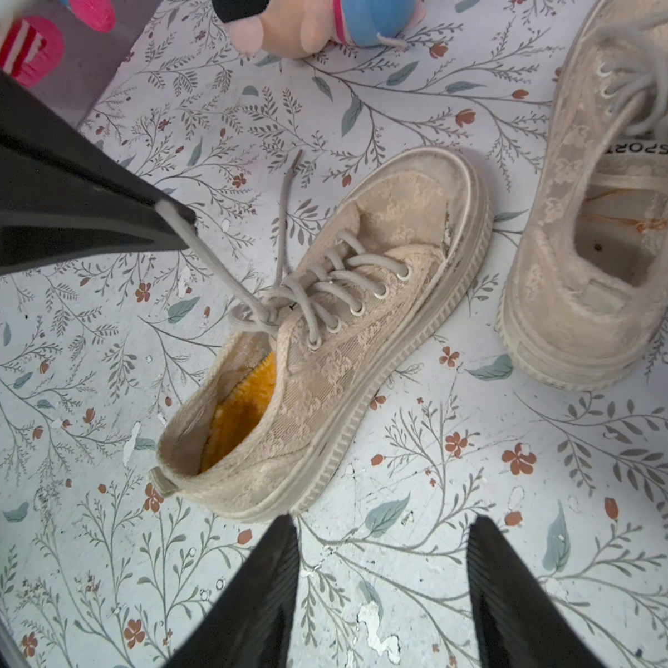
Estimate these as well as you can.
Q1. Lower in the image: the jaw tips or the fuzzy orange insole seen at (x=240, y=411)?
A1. The jaw tips are lower in the image.

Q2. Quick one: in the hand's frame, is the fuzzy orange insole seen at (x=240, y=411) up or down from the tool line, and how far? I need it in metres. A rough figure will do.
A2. For the arm to point straight at the fuzzy orange insole seen at (x=240, y=411), its up/down shift in the end effector's frame is 0.05 m down.

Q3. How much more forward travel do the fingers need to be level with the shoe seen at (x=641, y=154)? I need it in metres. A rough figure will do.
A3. Along where the gripper points, the separation between its tips and the shoe seen at (x=641, y=154) is 0.13 m.

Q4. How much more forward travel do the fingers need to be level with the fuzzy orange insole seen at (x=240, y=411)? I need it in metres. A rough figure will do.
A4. Along where the gripper points, the separation between its tips and the fuzzy orange insole seen at (x=240, y=411) is 0.11 m.

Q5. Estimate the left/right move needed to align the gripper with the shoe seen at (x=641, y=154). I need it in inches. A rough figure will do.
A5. The TCP must translate sideways to align with the shoe seen at (x=641, y=154), by 5 in right.

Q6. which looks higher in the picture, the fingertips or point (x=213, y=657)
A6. In the picture, the fingertips appear higher than point (x=213, y=657).

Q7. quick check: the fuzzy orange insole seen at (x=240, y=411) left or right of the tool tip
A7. The lateral correction needed for the fuzzy orange insole seen at (x=240, y=411) is to the left.

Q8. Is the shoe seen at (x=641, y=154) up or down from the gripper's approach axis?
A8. In the end effector's frame, the vertical direction toward the shoe seen at (x=641, y=154) is up.

